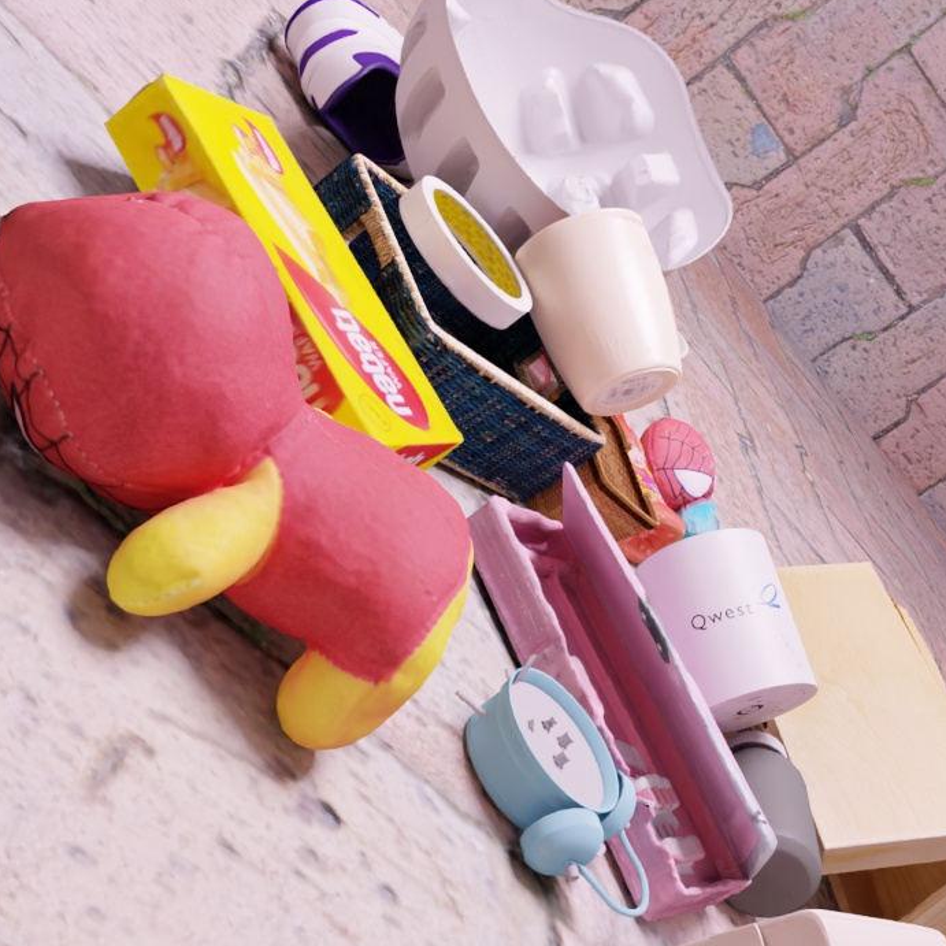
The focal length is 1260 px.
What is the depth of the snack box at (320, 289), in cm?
58.8
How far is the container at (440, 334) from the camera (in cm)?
73.7
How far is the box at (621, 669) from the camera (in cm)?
65.9
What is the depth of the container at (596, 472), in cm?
82.2
